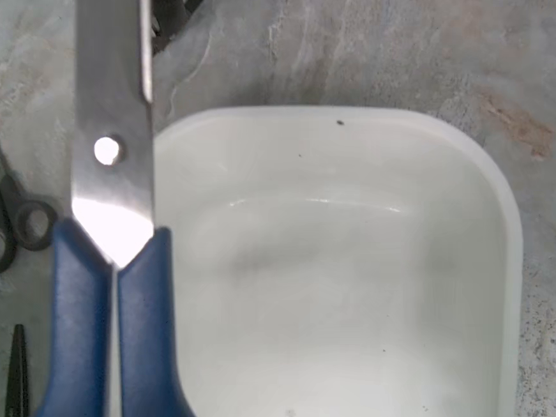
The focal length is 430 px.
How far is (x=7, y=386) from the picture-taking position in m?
0.256

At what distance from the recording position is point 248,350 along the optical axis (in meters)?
0.246

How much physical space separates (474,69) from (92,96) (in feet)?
0.867

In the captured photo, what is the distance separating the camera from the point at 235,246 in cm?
26.8

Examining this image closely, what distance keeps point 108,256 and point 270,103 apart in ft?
0.748

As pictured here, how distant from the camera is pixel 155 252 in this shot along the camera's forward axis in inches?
3.50

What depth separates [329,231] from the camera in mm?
264

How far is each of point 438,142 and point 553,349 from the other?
12.1 centimetres

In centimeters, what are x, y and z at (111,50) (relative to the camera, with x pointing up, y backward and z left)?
(3.1, -9.7, 3.7)

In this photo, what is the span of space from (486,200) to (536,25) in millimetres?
137

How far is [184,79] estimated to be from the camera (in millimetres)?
318

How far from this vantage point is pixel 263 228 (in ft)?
0.884

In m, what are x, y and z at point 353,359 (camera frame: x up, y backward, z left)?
(-0.080, -0.239, -0.042)

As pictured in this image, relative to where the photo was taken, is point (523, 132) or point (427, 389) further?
point (523, 132)

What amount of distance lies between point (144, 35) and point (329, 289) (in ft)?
0.605

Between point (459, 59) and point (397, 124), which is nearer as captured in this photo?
point (397, 124)

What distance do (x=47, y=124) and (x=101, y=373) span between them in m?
0.289

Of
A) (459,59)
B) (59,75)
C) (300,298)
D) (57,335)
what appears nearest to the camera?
(57,335)

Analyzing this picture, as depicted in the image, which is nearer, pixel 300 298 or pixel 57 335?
pixel 57 335

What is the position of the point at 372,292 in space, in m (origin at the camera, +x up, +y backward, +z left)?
(-0.046, -0.250, -0.054)

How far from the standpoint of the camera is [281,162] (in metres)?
0.265

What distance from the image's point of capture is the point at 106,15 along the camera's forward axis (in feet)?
0.322

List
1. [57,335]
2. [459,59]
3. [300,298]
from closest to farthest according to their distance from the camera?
[57,335] < [300,298] < [459,59]
